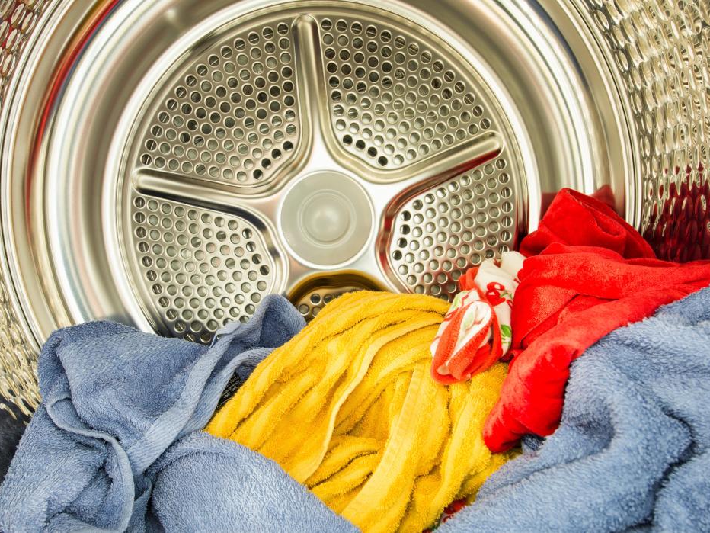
Prompt: In the real world, how wide is the central drum hub? Measure in millimeters.
Response: Approximately 85 millimeters.

Prompt: Say the depth of the red fleece blanket. Measure in millimeters.
Response: Approximately 523 millimeters.

